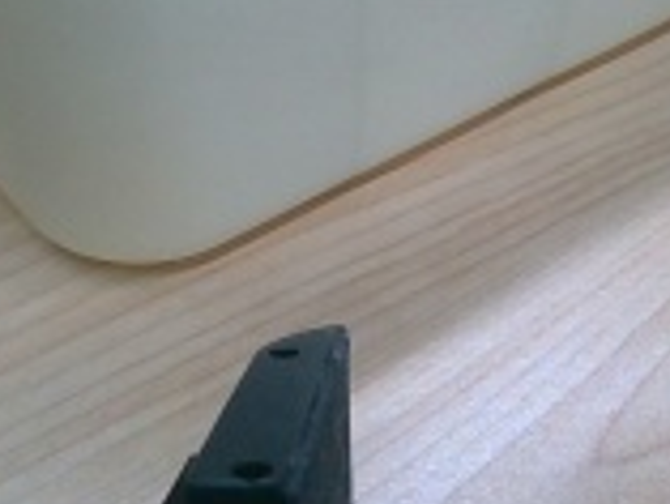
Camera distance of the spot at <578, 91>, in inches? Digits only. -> 8.6
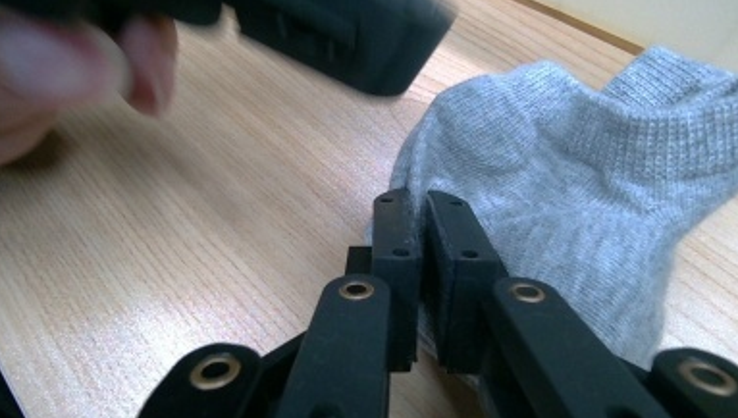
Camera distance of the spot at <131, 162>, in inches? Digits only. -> 5.7
